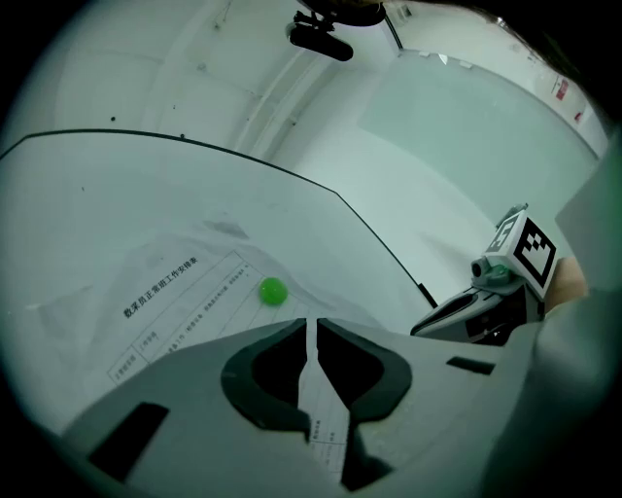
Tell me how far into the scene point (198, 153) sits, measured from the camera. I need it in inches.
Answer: ~11.1 in
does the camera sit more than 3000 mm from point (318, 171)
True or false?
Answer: false
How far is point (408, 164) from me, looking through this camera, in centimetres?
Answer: ~84.7 cm
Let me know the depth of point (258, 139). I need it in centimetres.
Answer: ~163.0 cm
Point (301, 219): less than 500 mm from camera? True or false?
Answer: true
